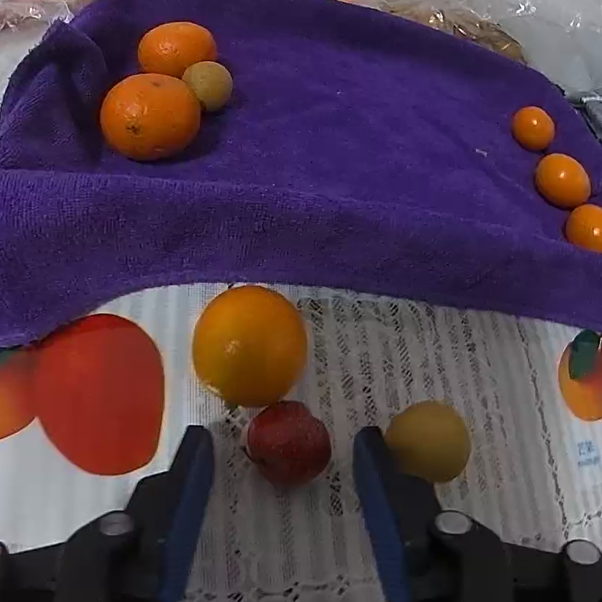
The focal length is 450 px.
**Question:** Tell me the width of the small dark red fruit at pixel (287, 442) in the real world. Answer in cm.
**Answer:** 2.1 cm

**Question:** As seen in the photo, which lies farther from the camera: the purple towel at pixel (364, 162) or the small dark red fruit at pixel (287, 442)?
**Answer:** The purple towel

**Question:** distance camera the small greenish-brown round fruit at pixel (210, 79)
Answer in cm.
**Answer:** 18.1 cm

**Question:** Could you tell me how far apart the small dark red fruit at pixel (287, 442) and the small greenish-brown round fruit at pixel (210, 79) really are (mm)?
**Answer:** 160 mm

